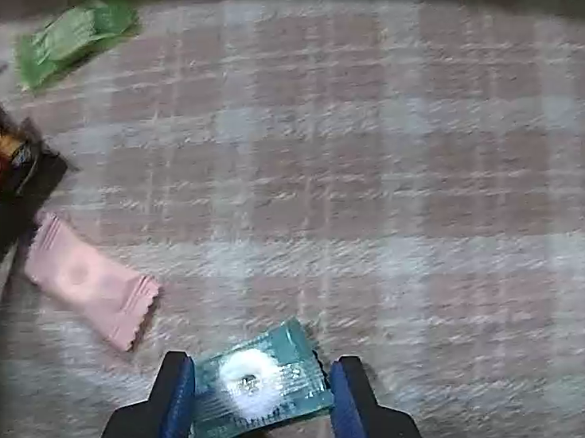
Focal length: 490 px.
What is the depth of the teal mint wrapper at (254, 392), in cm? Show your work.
Physical span ≈ 2.4 cm
Endpoints: (239, 345), (266, 427)
Span in the image = sqrt((266 - 239)^2 + (427 - 345)^2) = 86 px
Distance = focal length * physical span / span in the image = 490 * 2.4 / 86 = 13.7 cm
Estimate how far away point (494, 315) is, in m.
0.119
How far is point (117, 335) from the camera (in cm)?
14.0
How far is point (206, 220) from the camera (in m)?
0.141
